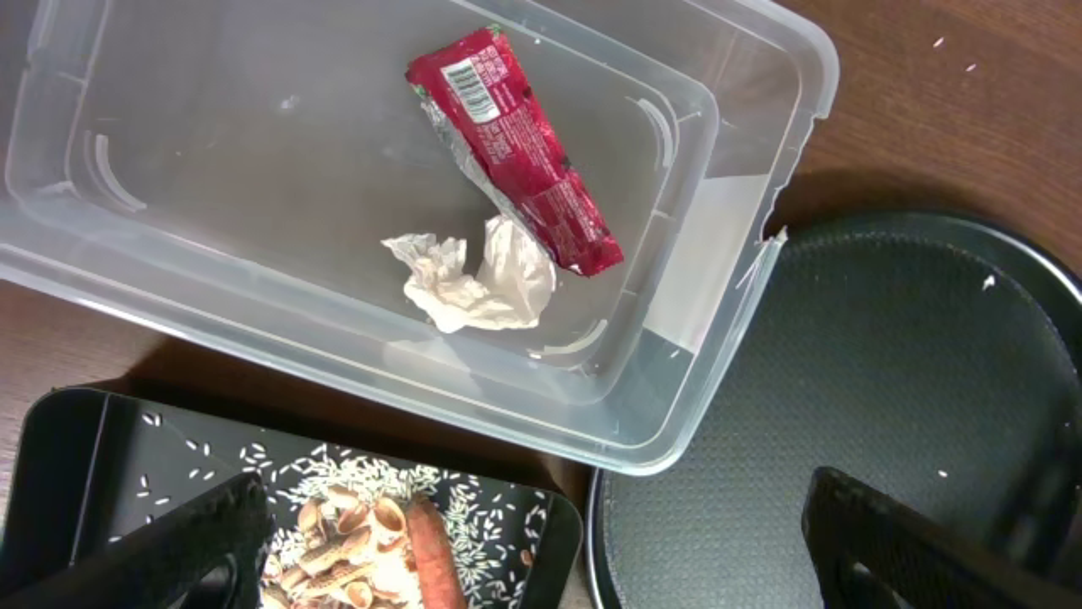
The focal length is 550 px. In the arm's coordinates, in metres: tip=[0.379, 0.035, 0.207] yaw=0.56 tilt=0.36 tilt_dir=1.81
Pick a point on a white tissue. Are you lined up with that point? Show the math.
White tissue: at (497, 301)
Spot straight below the gripper: (497, 330)
Offset right in the image ≈ 0.000 m
Offset up in the image ≈ 0.014 m
Image right, in the arm's axes = (cos(yaw), sin(yaw)) = (cos(0.56), sin(0.56)) = (0.847, 0.531)
Image up, in the arm's axes = (-sin(yaw), cos(yaw)) = (-0.531, 0.847)
Move = offset right × image right + offset up × image up = 0.000 × (0.847, 0.531) + 0.014 × (-0.531, 0.847) = (-0.007, 0.012) m
New position = tip + move = (0.379, 0.035) + (-0.007, 0.012) = (0.372, 0.047) m
Length of the move = √((-0.007)² + 0.012²) = 0.014 m
Lined up (within 0.02 m)? 0.014 < 0.02, so yes
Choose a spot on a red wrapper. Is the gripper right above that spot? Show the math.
Red wrapper: at (467, 76)
Spot straight below the gripper: (497, 330)
Offset right in the image ≈ -0.015 m
Offset up in the image ≈ 0.124 m
Image right, in the arm's axes = (cos(yaw), sin(yaw)) = (cos(0.56), sin(0.56)) = (0.847, 0.531)
Image up, in the arm's axes = (-sin(yaw), cos(yaw)) = (-0.531, 0.847)
Move = offset right × image right + offset up × image up = -0.015 × (0.847, 0.531) + 0.124 × (-0.531, 0.847) = (-0.079, 0.097) m
New position = tip + move = (0.379, 0.035) + (-0.079, 0.097) = (0.300, 0.132) m
Length of the move = √((-0.079)² + 0.097²) = 0.125 m
Lined up (within 0.02 m)? 0.125 ≥ 0.02, so no
